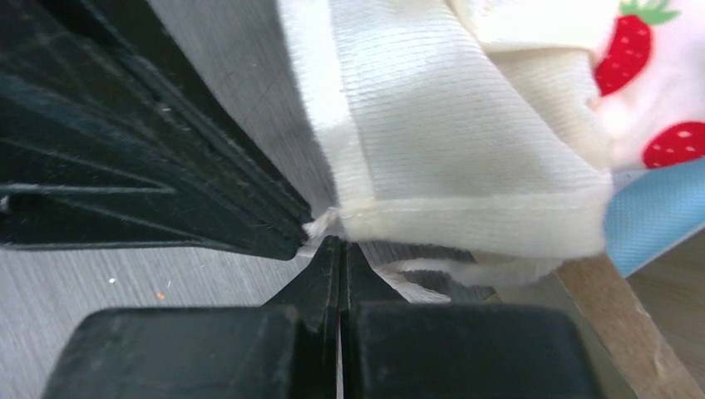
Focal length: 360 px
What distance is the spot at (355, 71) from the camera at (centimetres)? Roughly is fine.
8 centimetres.
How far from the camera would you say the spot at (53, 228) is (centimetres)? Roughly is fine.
9 centimetres.
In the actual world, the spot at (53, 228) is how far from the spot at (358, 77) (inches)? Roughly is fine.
3 inches.
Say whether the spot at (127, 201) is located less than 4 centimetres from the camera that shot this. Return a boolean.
False
